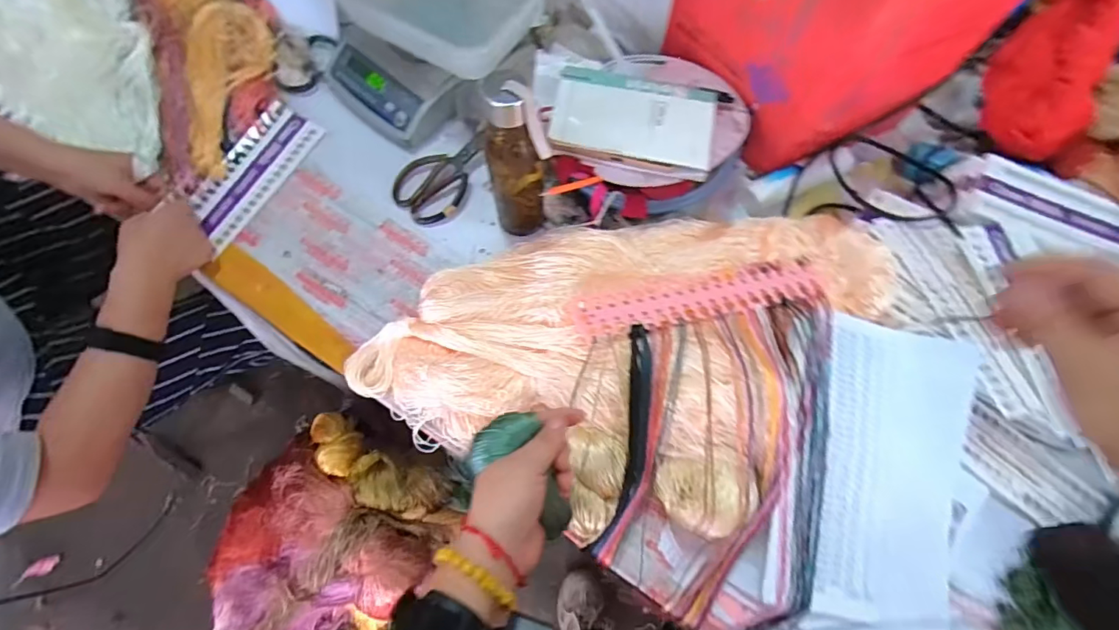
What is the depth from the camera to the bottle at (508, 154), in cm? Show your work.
Opposite edges: (497, 72), (528, 235)
Actual size across the line of sight ~ 19.2 cm
Size in the image = sqrt((528 - 497)**2 + (235 - 72)**2) = 166 px
Focal length ~ 500 px
Distance = focal length * actual size / size in the image = 500 * 19.2 / 166 = 57.8 cm
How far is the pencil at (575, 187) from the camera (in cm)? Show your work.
Opposite edges: (541, 194), (601, 179)
Actual size across the line of sight ~ 7.7 cm
Size in the image = sqrt((601 - 541)**2 + (194 - 179)**2) = 62 px
Distance = focal length * actual size / size in the image = 500 * 7.7 / 62 = 62.1 cm
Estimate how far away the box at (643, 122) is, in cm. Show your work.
Opposite edges: (553, 107), (712, 138)
Actual size across the line of sight ~ 20.6 cm
Size in the image = sqrt((712 - 553)**2 + (138 - 107)**2) = 162 px
Distance = focal length * actual size / size in the image = 500 * 20.6 / 162 = 63.6 cm
